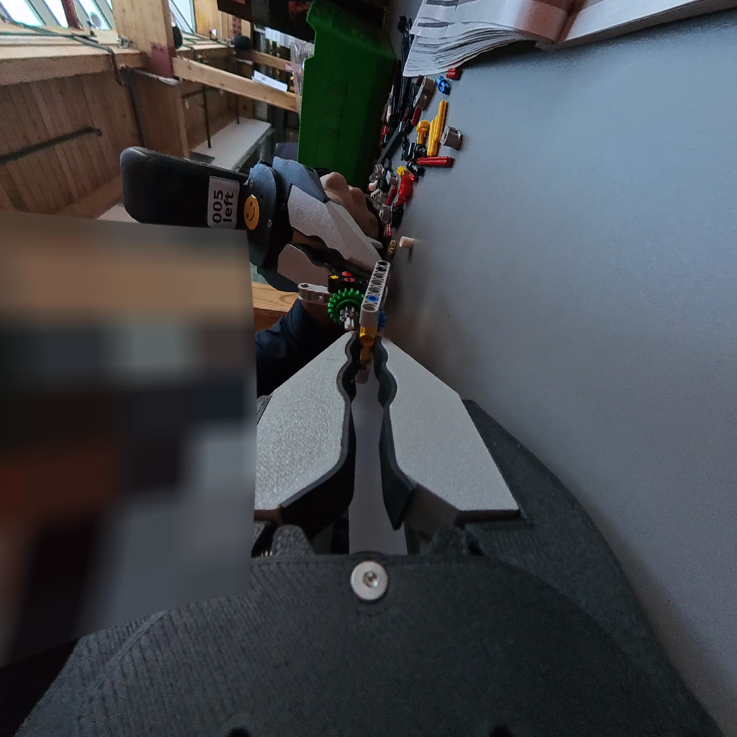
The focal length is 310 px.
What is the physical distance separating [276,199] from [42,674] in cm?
37.6

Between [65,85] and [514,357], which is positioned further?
[65,85]

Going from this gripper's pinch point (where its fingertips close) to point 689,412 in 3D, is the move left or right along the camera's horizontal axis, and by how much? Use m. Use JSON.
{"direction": "right", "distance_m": 0.057}

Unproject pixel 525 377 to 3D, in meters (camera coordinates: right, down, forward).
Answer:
(0.048, 0.003, 0.094)

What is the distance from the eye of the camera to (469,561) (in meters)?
0.052

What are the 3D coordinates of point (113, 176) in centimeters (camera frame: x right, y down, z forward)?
(-319.9, -240.5, 387.8)

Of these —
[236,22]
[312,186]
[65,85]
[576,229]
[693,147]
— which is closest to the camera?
[693,147]

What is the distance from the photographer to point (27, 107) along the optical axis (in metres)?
2.768

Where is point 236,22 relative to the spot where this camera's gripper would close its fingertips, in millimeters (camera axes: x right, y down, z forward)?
(-2110, -5524, 4796)

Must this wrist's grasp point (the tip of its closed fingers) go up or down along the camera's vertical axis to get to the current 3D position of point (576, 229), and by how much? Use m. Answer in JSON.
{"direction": "up", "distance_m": 0.023}

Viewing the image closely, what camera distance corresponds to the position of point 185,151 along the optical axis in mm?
4461

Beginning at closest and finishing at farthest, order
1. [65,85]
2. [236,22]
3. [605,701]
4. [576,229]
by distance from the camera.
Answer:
[605,701] → [576,229] → [65,85] → [236,22]

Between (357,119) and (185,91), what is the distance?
20.895 ft

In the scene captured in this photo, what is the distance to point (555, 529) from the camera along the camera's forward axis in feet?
0.201

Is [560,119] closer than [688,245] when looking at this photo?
No

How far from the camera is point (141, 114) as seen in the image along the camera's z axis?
4129 millimetres

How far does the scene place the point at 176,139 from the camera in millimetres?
4361

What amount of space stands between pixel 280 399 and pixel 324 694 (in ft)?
0.222

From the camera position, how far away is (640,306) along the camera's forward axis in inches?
2.55

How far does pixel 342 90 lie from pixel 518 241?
1.314 ft

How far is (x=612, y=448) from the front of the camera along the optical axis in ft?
0.219

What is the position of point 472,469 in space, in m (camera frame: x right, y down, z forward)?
(0.025, 0.024, 0.073)

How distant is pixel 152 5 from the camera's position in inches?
140.19

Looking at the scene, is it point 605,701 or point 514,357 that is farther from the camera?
point 514,357

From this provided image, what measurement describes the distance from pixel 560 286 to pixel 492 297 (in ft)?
0.103

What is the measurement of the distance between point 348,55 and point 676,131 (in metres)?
0.423

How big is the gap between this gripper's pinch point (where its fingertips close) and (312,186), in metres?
0.122
